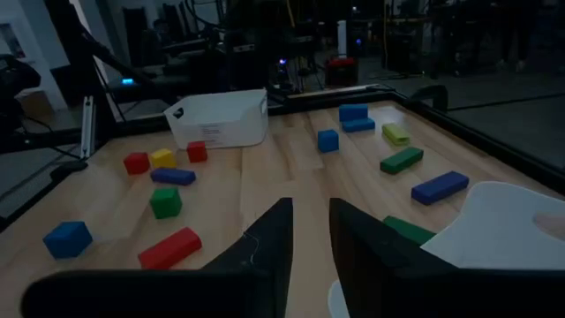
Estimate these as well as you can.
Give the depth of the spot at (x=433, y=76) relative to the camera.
164.0 inches

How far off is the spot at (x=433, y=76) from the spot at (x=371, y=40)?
47.7 inches

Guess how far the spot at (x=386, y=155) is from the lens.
18.7 inches

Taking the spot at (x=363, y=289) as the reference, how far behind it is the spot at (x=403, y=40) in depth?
171.4 inches

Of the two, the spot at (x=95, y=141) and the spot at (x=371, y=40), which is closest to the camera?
The spot at (x=95, y=141)

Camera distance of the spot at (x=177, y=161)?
21.5 inches

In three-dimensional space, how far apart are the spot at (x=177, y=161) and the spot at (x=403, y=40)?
187.8 inches

